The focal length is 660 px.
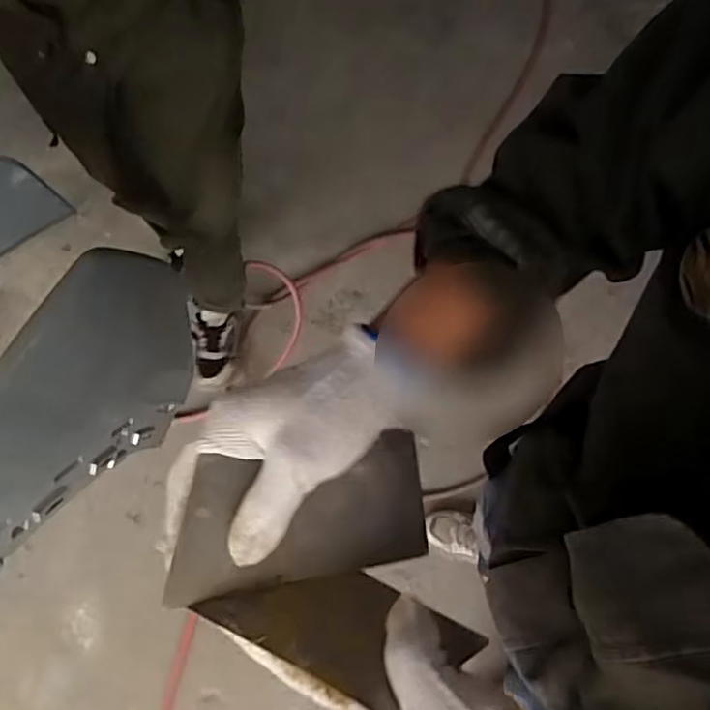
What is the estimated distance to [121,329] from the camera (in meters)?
1.00

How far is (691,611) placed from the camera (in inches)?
10.35

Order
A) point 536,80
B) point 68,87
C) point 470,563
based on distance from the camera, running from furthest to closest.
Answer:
1. point 536,80
2. point 470,563
3. point 68,87

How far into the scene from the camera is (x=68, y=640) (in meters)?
1.33

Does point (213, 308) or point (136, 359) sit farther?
point (213, 308)

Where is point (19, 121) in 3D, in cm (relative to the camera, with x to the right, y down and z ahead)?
(-92.9, -64.7, 181.6)

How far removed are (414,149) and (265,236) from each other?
0.61 meters

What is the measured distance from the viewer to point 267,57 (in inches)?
64.86

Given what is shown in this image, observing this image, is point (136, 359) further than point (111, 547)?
No

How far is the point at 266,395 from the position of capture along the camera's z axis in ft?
1.09

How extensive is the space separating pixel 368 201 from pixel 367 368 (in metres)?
1.76

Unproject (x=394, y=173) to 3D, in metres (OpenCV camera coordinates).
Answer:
(0.120, -0.555, 2.006)

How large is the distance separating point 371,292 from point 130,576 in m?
0.84

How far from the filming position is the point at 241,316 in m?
1.50

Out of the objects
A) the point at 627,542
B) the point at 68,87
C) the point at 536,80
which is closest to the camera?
the point at 627,542

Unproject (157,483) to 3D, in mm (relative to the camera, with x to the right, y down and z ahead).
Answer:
(-436, 282, 1444)

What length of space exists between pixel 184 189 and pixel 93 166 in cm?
16.6

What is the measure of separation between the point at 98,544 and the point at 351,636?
1235 millimetres

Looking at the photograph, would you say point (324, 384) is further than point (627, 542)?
Yes

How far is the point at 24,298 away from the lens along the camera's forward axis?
163.7 centimetres

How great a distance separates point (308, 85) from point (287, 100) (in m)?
0.07

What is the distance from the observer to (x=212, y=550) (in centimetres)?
33.2

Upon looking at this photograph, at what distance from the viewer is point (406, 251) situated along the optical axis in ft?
5.39
